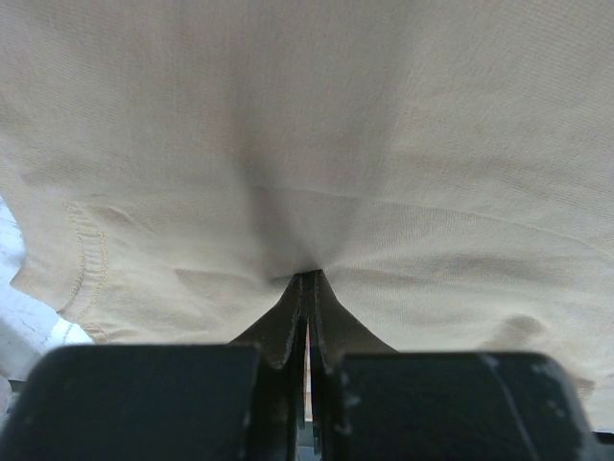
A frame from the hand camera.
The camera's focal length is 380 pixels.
(1) Which sits closer to the camera, the spot at 439,190 or the spot at 288,59, in this frame?
Solution: spot at 288,59
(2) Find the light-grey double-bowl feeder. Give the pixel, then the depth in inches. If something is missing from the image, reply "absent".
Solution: absent
(3) Compared with the spot at 18,254, is the spot at 556,95 closer to the camera? Yes or no?
Solution: yes
(4) Estimate the depth separation of the spot at 500,283 relative to the tan cloth at 307,173. Give it in inches. Just the number. If something is missing from the image, reply "absent".
Solution: 1.3
